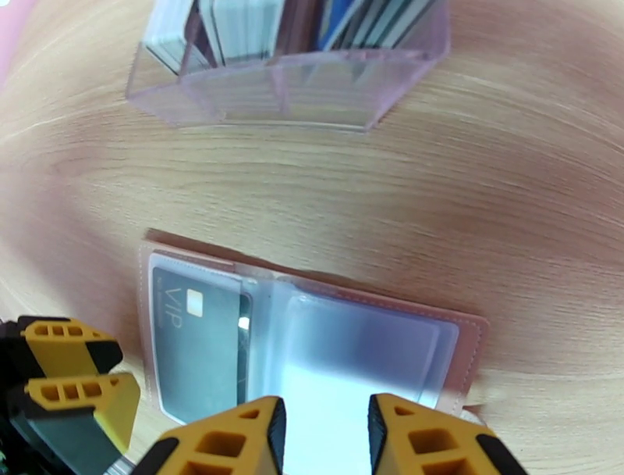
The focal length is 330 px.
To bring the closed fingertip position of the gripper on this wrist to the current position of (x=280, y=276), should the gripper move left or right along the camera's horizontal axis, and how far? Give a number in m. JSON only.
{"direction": "left", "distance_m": 0.019}

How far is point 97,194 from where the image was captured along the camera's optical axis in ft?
0.52

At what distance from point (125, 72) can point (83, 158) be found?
0.206 feet

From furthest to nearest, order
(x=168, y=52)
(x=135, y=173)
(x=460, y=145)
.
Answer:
(x=135, y=173) → (x=460, y=145) → (x=168, y=52)

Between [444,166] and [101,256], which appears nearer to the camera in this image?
[444,166]

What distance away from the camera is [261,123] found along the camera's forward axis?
12.3cm

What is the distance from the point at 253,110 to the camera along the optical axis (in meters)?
0.12

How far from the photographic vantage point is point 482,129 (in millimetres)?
100

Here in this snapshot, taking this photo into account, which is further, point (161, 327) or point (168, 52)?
point (161, 327)

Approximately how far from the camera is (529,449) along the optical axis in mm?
105

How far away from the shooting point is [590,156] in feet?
0.28

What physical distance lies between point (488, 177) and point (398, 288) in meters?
0.05

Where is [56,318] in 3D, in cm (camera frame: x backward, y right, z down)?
(-14.0, -15.9, 4.3)

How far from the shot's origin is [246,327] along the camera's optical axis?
12.7 centimetres

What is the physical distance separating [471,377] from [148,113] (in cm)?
19.0

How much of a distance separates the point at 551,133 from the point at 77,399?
22.8 cm

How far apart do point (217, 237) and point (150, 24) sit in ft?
0.30

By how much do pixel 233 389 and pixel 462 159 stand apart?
0.433 ft

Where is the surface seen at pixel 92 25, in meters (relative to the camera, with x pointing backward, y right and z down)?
(-0.154, -0.181, -0.171)

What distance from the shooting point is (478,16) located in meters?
0.09

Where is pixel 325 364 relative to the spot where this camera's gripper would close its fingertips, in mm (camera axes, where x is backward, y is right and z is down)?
(-34, -1, -2)

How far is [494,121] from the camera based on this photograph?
0.10 m

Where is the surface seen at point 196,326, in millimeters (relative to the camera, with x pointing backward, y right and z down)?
(-133, -55, 36)

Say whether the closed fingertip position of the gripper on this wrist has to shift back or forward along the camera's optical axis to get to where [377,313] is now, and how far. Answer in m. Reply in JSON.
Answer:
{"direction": "forward", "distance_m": 0.027}

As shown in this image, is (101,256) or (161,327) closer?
(161,327)

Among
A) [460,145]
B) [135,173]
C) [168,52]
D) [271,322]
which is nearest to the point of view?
[168,52]

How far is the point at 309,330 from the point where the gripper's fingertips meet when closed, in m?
0.04
